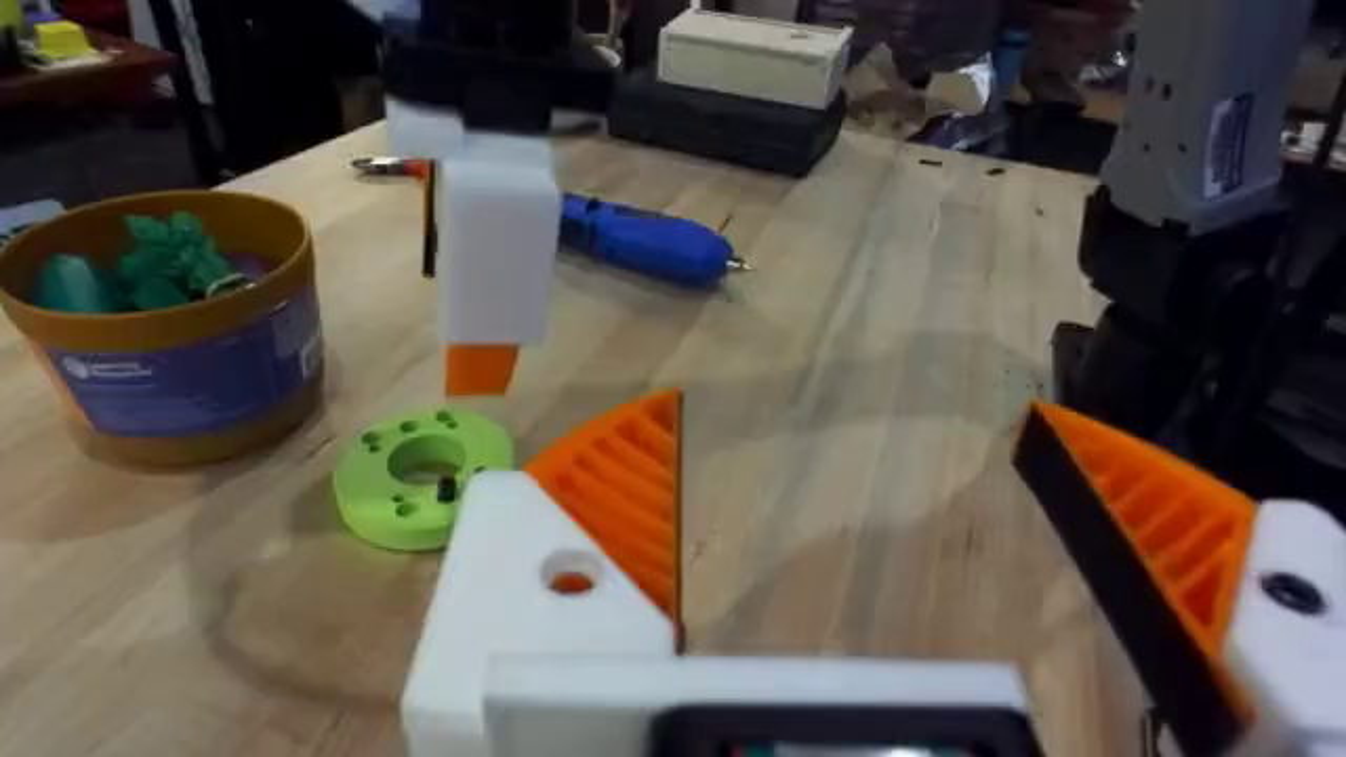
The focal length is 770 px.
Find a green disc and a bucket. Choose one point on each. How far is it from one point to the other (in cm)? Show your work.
Green disc: pixel (413, 459), depth ≈ 39.8 cm
Bucket: pixel (190, 379), depth ≈ 35.7 cm
Difference in the image plane ≈ 9.9 cm
Depth difference = 39.8 - 35.7 = 4.1 cm
Distance = √(difference in the image plane² + depth difference²) = √(9.9² + 4.1²) = 10.7 cm
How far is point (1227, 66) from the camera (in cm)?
34.2
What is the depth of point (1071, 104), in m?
1.545
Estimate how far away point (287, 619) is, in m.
0.326
